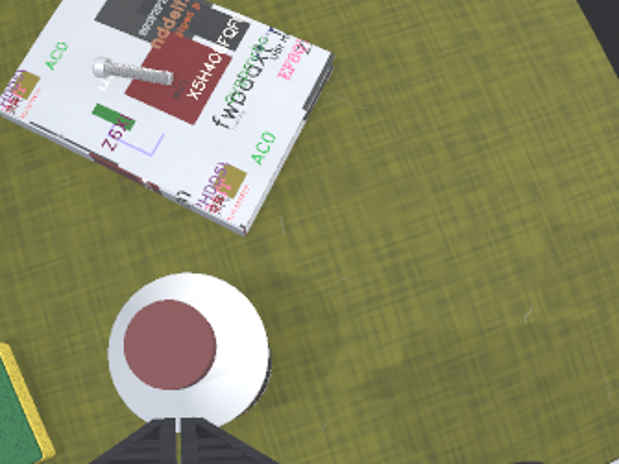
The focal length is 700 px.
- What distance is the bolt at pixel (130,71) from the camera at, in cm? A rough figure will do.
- 38 cm
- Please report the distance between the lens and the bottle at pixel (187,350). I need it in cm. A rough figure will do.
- 22 cm
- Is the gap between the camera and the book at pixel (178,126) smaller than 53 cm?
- yep
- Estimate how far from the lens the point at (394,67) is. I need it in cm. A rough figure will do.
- 41 cm
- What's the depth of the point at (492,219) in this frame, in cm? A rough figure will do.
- 39 cm
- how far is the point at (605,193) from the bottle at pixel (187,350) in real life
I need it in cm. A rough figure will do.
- 29 cm
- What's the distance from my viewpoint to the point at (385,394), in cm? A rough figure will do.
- 37 cm
